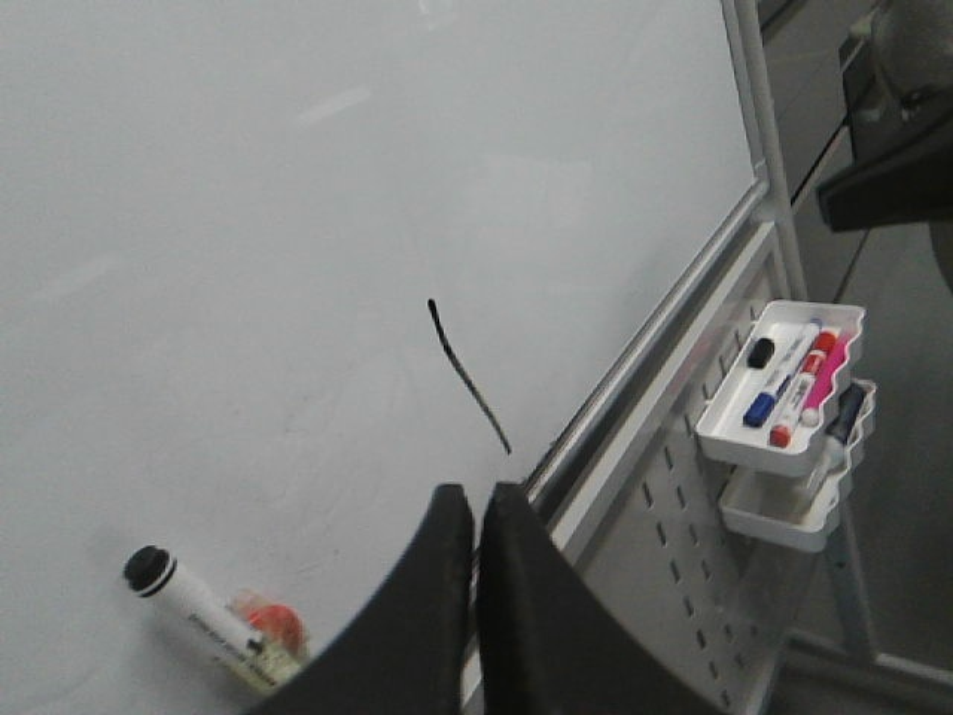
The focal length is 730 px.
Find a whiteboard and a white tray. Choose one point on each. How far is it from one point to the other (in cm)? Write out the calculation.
Whiteboard: pixel (246, 186), depth ≈ 27.7 cm
White tray: pixel (725, 440), depth ≈ 57.3 cm
Offset in the image plane ≈ 31.3 cm
Depth offset = 57.3 − 27.7 = 29.6 cm
Total distance = √(offset in the image plane² + depth offset²) = √(31.3² + 29.6²) = 43.1 cm
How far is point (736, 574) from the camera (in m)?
0.665
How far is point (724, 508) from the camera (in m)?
0.620
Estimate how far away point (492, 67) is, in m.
0.379
